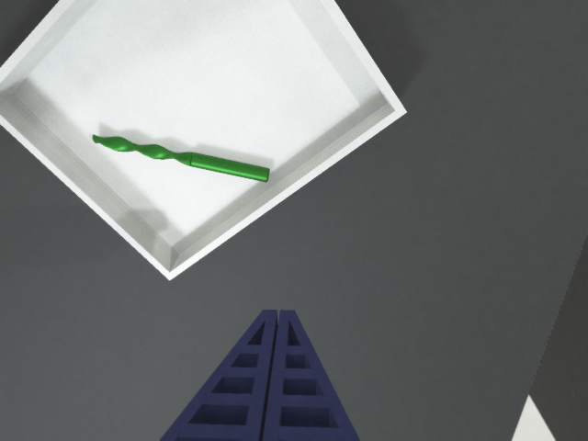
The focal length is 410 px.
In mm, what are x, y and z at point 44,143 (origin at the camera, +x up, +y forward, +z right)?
(36, 191, -117)

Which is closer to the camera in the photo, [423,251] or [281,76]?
[281,76]

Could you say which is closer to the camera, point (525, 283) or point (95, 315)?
point (525, 283)

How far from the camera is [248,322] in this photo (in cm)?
25.5

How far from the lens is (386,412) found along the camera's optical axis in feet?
0.94

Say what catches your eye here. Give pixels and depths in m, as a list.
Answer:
- tray (191, 100): 0.191 m

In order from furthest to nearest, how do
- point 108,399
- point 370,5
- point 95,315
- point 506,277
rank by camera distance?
point 108,399 > point 95,315 > point 506,277 > point 370,5

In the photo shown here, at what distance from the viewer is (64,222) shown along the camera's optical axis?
8.93 inches

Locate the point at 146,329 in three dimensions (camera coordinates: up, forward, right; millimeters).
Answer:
(-70, 260, -94)

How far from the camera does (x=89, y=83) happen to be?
189mm

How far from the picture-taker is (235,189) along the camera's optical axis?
0.21 metres

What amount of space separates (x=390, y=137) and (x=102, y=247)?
0.559 ft

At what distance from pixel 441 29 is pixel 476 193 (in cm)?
8.3

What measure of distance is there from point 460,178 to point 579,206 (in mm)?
65

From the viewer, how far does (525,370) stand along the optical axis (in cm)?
26.6

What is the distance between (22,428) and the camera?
0.31m

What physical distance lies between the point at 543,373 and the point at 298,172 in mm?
817

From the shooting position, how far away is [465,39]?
0.18 meters
